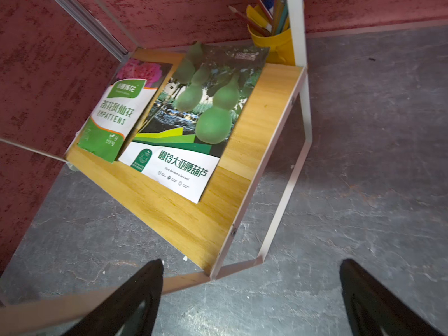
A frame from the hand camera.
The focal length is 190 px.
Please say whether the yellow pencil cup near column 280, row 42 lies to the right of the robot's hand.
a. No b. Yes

b

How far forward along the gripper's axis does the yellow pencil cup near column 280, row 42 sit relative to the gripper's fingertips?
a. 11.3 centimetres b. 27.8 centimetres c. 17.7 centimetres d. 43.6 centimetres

b

